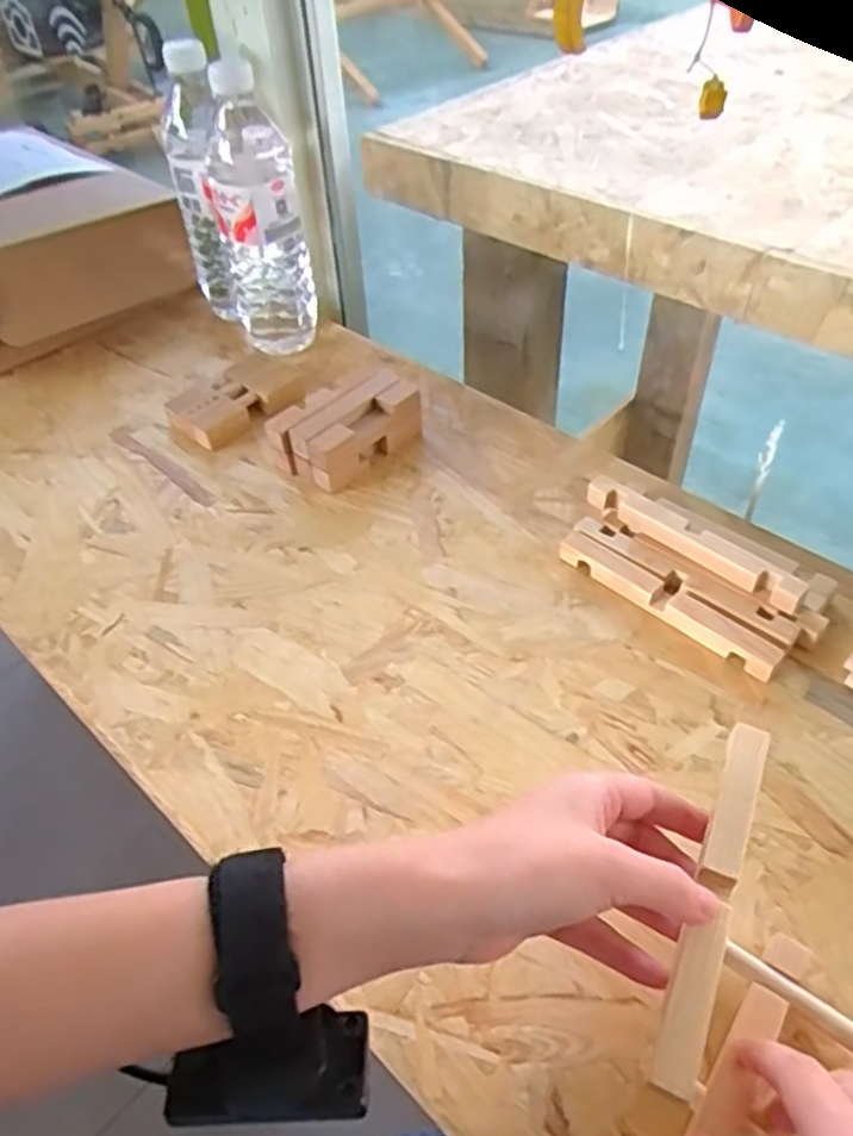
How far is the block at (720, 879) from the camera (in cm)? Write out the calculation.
Opposite edges: (746, 724), (669, 1095)
Actual size ≈ 15.2 cm
Size in pixels = sqrt((746 - 669)^2 + (1095 - 724)^2) = 379 px
Focal length ≈ 800 px
Depth = focal length * actual size / size in pixels = 800 * 15.2 / 379 = 32.1 cm
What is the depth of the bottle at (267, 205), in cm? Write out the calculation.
Opposite edges: (227, 55), (281, 356)
Actual size ≈ 25.7 cm
Size in pixels = sqrt((281 - 227)^2 + (356 - 55)^2) = 306 px
Depth = focal length * actual size / size in pixels = 800 * 25.7 / 306 = 67.2 cm
